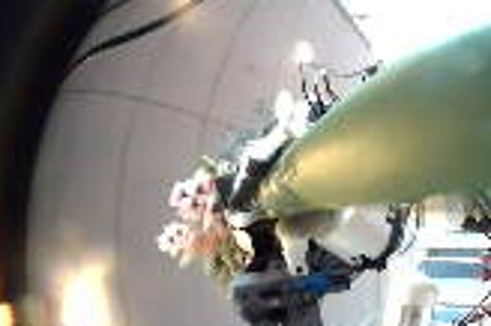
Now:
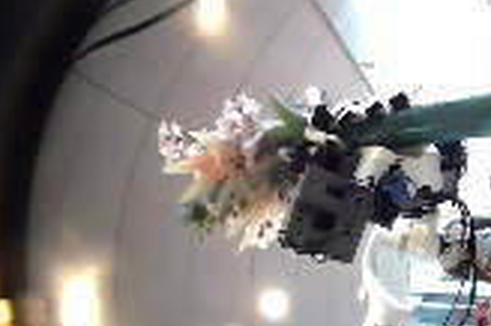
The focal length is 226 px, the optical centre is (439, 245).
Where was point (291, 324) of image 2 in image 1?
hidden
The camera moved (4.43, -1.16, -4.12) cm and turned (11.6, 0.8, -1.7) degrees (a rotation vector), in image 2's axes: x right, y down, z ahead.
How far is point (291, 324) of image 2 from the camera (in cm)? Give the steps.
Match in image 1: hidden, so can't triangulate
Estimated depth ≈ 182.2 cm
